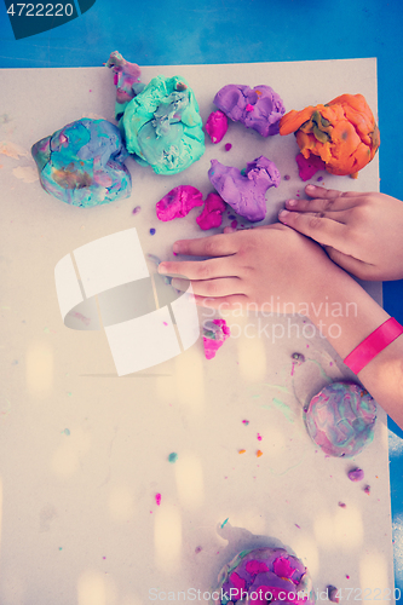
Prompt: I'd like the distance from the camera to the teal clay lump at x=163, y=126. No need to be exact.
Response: 0.29m

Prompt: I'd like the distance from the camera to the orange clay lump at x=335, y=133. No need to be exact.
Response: 0.29m

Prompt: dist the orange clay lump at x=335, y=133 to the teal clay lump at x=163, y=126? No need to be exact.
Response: 0.12m

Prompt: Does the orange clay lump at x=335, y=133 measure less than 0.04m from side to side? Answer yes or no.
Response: no

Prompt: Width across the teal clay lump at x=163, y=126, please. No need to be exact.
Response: 0.06m

